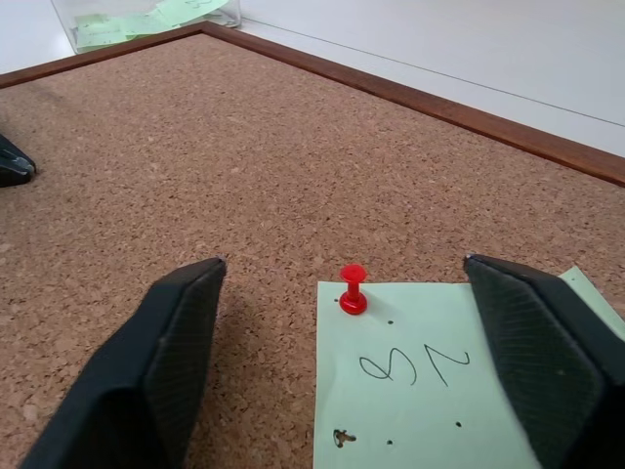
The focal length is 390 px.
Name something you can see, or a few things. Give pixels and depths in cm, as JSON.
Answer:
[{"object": "red pushpin", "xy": [352, 289], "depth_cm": 10.2}, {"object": "green note", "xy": [429, 390], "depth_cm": 8.8}]

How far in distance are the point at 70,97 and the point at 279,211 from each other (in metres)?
0.16

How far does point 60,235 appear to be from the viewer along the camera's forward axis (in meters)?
0.13

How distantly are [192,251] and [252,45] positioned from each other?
19.9cm

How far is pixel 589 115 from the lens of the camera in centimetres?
21.3

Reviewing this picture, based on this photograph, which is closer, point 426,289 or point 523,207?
point 426,289

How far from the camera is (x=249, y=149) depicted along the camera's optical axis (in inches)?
6.65

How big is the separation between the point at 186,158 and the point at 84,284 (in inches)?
2.77

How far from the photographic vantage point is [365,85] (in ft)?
0.69

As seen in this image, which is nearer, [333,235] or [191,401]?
[191,401]

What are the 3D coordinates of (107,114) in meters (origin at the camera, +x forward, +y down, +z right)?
(0.198, -0.062, -0.103)

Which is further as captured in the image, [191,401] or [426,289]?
[426,289]

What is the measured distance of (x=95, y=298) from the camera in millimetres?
111

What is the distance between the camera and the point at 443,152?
16.3 cm

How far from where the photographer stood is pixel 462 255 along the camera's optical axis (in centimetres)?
11.9

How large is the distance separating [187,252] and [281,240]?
30 millimetres

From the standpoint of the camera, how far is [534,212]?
0.13m

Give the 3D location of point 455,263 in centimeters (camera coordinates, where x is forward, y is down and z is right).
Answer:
(11.7, 0.9, 4.5)
